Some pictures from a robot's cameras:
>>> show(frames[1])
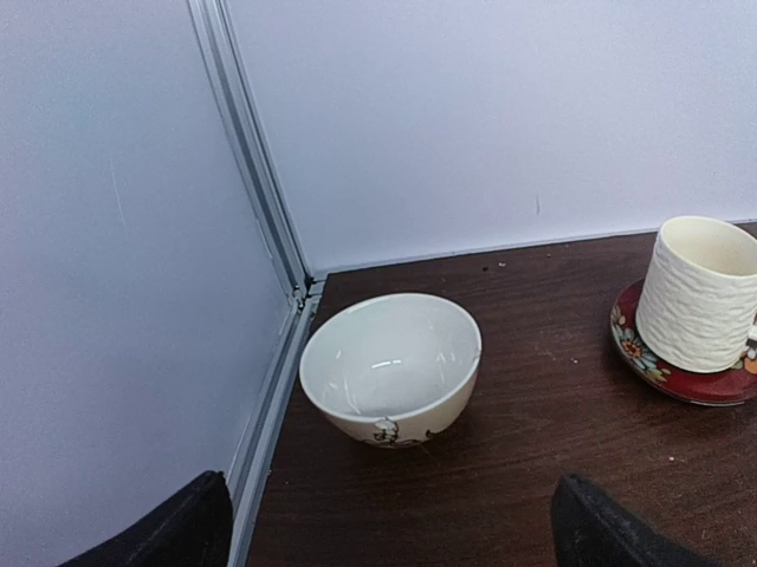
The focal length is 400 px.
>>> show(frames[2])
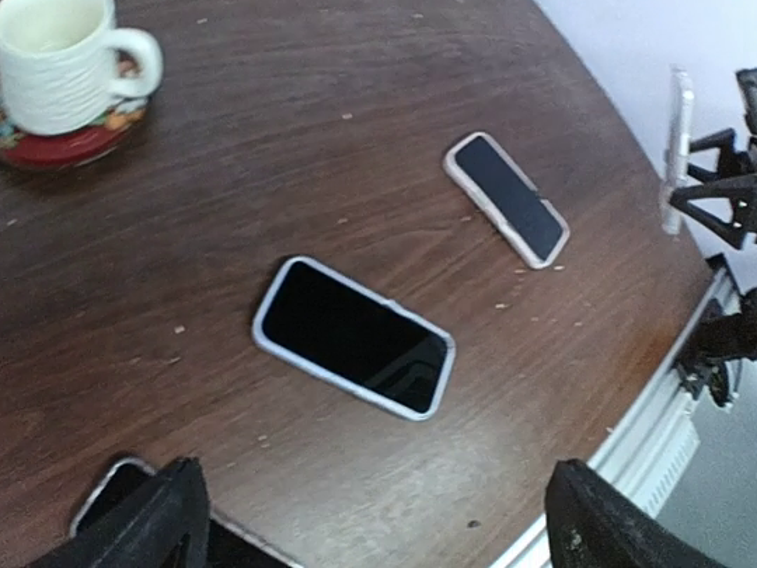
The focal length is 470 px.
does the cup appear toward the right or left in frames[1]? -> right
